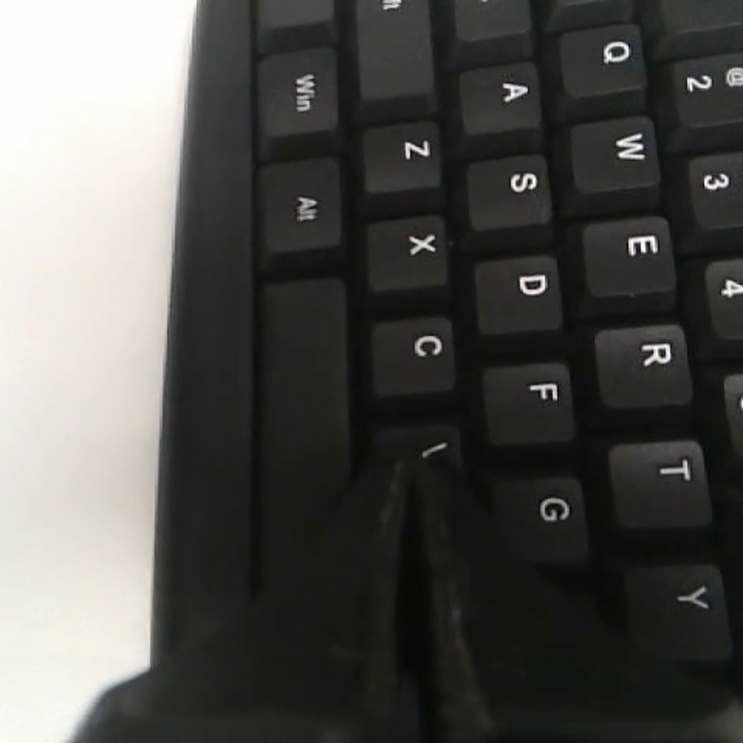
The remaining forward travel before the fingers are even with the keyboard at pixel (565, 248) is 1.2 inches.
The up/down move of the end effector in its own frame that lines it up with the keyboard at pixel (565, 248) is 1.6 inches up.
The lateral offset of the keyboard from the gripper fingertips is 1.1 inches right.
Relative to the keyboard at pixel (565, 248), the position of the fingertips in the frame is lower.
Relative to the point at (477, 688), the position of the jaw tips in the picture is higher.
